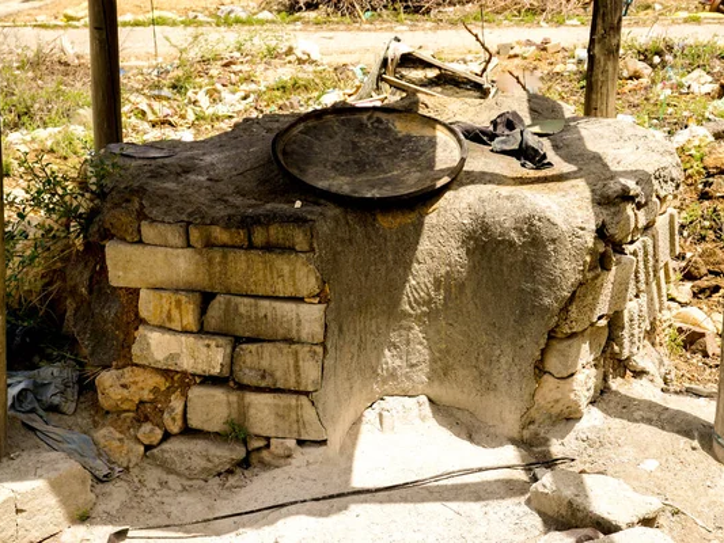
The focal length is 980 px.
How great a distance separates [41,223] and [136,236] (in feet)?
2.46

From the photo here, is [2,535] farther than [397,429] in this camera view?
No

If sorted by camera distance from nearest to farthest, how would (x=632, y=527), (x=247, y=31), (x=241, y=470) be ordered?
(x=632, y=527)
(x=241, y=470)
(x=247, y=31)

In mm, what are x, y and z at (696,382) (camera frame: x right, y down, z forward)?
(1844, 611, 5393)

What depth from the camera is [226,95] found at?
8857 millimetres

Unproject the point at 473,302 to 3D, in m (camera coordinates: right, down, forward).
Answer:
(0.52, 0.14, 4.62)

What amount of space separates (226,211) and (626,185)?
1.86m

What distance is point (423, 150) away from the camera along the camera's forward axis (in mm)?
4953

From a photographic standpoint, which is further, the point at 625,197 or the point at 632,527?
the point at 625,197

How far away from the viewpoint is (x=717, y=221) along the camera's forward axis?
22.8 feet

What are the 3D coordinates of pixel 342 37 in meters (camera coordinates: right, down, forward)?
(-0.21, -2.63, 11.04)

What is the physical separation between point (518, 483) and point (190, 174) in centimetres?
213

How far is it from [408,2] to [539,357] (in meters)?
8.70

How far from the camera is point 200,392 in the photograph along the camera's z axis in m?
4.46

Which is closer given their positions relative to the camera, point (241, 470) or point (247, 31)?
point (241, 470)

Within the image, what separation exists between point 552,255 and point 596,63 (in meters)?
2.04

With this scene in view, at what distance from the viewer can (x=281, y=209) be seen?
14.2 ft

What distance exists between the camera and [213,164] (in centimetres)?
495

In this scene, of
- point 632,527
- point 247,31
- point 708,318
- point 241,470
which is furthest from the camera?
point 247,31

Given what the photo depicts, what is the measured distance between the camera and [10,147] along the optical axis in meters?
7.73

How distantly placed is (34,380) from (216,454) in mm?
960

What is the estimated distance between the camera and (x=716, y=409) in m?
4.46

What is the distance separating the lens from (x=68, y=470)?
418cm
